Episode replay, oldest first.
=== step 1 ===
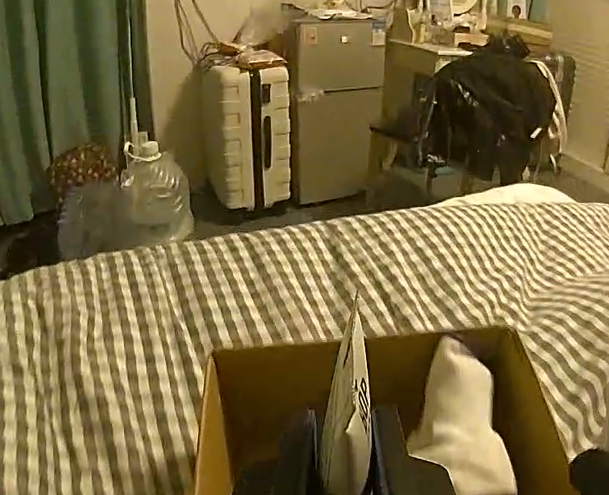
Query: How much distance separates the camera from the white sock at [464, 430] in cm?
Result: Approximately 29.7 centimeters.
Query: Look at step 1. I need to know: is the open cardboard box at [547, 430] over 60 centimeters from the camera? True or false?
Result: false
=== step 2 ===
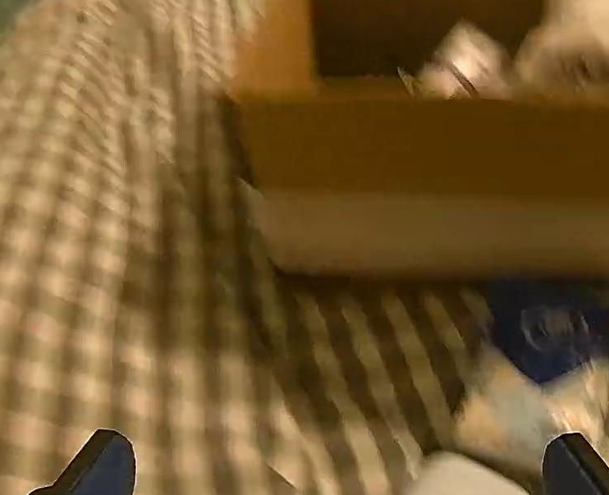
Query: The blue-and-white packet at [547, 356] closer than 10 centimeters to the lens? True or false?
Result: false
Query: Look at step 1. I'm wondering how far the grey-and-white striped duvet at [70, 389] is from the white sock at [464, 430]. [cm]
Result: Approximately 30.6 centimeters.
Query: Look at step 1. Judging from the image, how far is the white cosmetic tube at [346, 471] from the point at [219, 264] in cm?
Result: It comes to 47.6 centimeters.
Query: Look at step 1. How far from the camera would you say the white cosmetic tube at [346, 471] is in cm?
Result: About 9.1 centimeters from the camera.
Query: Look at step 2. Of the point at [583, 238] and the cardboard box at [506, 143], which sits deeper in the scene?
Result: Farther: the point at [583, 238]
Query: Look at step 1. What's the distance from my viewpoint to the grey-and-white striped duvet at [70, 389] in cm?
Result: Roughly 37.4 centimeters from the viewpoint.
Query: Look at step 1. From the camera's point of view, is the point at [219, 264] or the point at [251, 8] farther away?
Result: The point at [251, 8] is deeper.
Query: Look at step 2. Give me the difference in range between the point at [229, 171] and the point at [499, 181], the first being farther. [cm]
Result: Something like 11.3 centimeters.
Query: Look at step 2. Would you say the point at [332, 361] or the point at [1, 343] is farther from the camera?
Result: The point at [332, 361].
